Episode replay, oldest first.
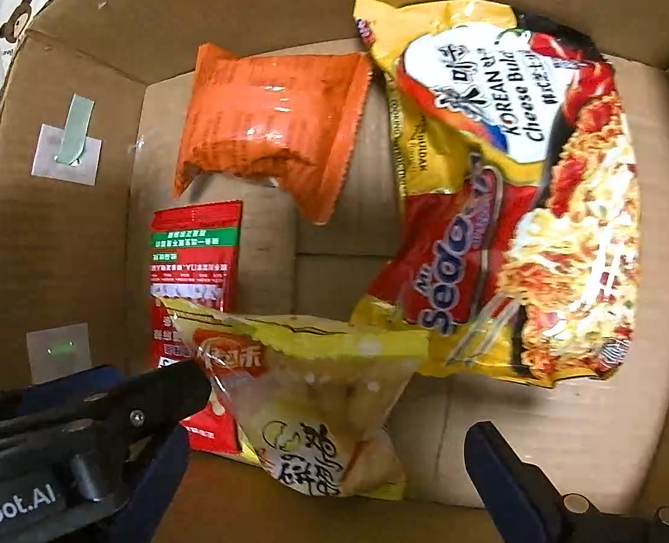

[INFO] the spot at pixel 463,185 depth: 14.5 cm
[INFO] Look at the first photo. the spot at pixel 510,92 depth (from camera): 13.2 cm
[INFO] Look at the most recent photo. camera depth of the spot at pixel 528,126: 13.0 cm
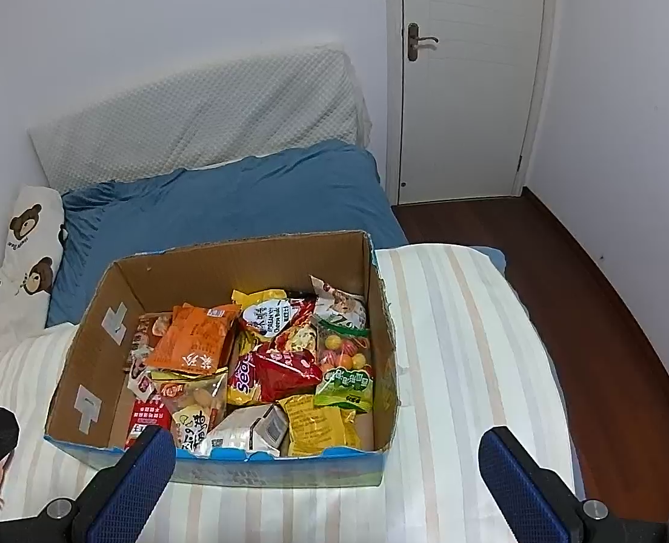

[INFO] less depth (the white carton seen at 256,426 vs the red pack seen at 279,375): the white carton
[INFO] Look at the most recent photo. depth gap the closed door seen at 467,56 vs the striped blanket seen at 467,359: 84.1 cm
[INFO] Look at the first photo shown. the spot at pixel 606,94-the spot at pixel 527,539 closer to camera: the spot at pixel 527,539
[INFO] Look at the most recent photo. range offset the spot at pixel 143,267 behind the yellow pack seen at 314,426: 11.1 cm
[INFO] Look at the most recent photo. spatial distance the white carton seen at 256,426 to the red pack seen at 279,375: 6.7 cm
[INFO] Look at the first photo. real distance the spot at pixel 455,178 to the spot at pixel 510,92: 4.7 cm
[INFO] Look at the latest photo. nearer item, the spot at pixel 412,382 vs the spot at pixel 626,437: the spot at pixel 412,382
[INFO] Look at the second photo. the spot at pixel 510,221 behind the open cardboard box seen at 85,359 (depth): 134.6 cm
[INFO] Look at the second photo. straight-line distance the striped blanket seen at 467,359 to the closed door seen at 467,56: 133.7 cm
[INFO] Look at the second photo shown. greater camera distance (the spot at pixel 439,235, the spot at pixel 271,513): the spot at pixel 439,235
